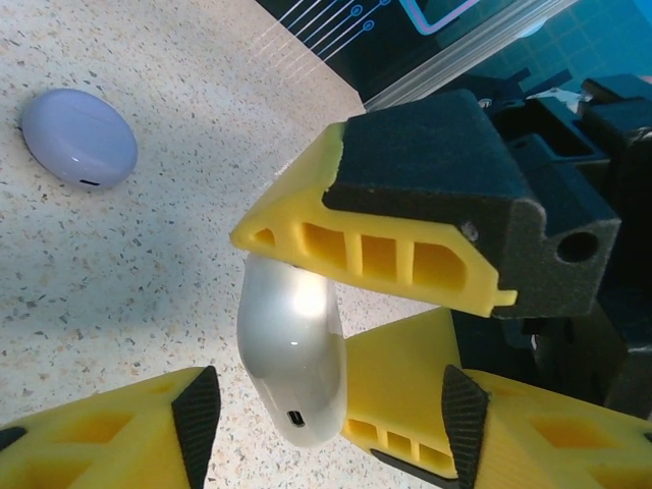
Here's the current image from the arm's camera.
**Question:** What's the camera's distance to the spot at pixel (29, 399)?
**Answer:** 13.8 centimetres

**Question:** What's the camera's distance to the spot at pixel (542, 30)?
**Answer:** 62.7 centimetres

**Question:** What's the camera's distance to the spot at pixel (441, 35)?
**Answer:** 65.0 centimetres

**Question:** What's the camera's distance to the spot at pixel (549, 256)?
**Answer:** 6.4 centimetres

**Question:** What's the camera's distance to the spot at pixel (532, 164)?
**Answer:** 7.4 centimetres

